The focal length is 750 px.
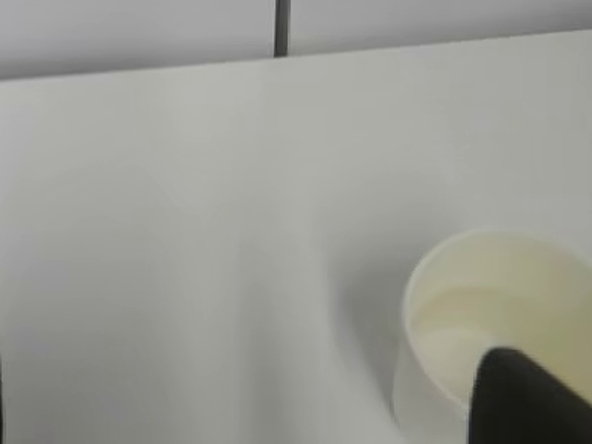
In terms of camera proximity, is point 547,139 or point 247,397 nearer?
point 247,397

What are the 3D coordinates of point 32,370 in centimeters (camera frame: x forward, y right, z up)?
(31.7, -11.3, -6.4)

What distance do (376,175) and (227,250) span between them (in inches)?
3.45

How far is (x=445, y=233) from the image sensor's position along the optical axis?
368 mm

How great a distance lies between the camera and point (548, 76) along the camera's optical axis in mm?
430

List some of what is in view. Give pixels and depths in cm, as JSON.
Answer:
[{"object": "cup", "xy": [512, 332], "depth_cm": 31.5}]

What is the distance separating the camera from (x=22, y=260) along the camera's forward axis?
34.5 cm

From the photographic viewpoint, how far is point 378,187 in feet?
1.251

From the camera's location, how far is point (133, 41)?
42.3 centimetres

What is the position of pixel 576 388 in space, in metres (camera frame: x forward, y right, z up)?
(0.266, 0.093, -0.055)

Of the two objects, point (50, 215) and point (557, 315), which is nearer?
point (557, 315)

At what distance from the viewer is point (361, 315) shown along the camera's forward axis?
341 millimetres

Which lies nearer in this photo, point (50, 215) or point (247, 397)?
point (247, 397)

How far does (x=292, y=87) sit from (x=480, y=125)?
0.102 m

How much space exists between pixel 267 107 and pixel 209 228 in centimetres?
8.5

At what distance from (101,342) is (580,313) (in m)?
0.191

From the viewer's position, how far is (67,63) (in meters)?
0.430

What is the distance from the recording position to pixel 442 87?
1.383 ft
